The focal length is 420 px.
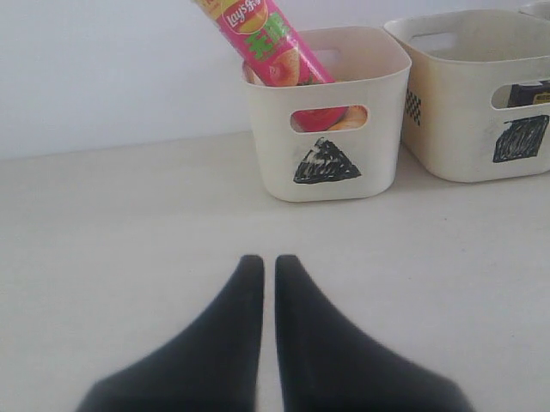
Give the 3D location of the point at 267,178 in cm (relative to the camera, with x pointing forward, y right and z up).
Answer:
(47.9, -0.6, 1.0)

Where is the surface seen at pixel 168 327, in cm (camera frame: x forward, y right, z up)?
(35.2, -8.6, -11.6)

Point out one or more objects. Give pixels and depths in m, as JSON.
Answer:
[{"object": "table", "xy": [85, 257], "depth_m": 0.442}]

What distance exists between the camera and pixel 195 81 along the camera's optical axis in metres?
0.63

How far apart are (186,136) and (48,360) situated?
0.40m

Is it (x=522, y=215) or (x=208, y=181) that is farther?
(x=208, y=181)

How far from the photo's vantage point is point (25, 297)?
40.1 centimetres

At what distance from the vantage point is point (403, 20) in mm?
588

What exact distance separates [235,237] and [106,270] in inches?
5.18

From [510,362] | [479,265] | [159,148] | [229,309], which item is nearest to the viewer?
[229,309]

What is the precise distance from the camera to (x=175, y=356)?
66 mm

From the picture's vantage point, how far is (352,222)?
446 millimetres

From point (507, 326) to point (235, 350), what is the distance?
1.048 feet

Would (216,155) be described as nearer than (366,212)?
No

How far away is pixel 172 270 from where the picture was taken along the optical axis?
411mm

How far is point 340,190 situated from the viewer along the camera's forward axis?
470 mm

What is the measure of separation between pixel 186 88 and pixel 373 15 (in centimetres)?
29.1

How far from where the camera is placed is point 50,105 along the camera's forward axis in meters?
0.64
